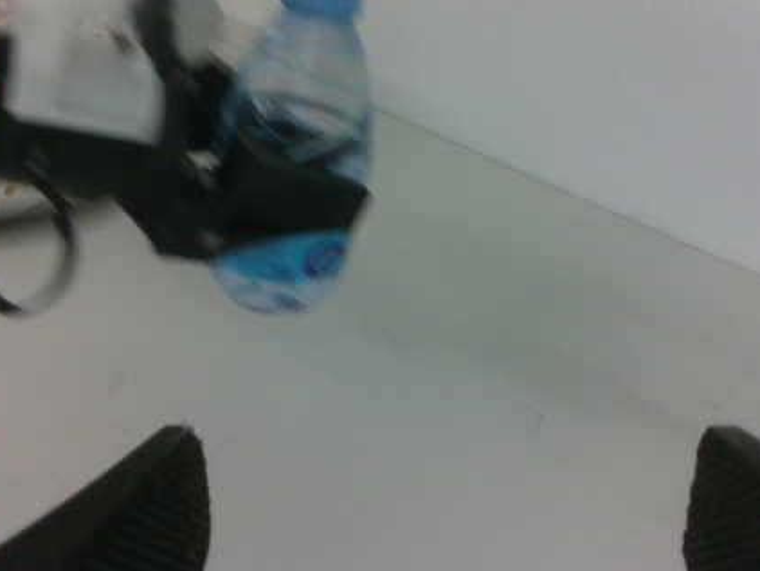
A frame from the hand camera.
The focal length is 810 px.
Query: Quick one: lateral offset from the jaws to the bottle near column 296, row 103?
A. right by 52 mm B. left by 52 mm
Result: B
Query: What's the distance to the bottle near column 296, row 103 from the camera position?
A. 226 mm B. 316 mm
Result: B
